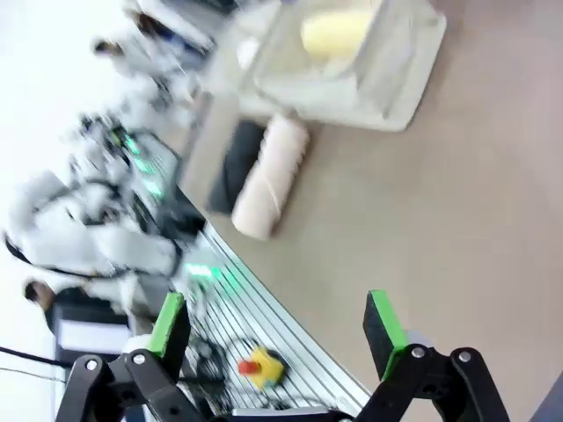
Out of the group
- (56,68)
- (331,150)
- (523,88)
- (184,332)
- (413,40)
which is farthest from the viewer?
(56,68)

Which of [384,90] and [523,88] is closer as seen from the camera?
[523,88]

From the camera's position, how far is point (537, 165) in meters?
0.256

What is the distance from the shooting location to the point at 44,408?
204.3 cm

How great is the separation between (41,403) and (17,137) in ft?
11.183

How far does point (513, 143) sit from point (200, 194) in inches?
32.65

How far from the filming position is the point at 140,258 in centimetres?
90.1

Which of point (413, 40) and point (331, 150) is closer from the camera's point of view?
point (413, 40)

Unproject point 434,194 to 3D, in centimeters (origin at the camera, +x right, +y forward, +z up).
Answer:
(18.5, 35.6, 2.7)

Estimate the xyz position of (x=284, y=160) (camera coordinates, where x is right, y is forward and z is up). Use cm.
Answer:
(0.4, 54.8, 9.9)

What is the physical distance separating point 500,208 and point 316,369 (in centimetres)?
48.8

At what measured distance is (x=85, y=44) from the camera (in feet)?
11.222

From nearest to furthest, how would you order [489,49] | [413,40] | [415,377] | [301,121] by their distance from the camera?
[415,377], [489,49], [413,40], [301,121]

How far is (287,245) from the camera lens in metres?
0.553

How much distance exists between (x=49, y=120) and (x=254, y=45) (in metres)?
4.170

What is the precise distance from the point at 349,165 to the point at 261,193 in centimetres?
16.1

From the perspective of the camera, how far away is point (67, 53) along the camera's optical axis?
3306mm

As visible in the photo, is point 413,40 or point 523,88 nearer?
point 523,88

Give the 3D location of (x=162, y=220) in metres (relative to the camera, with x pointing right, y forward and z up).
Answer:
(-0.809, 2.035, -0.020)

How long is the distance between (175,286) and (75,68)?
4.220 meters

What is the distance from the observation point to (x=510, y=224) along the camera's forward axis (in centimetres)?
27.2

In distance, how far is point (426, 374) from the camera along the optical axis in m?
0.085

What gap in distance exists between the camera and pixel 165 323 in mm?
110
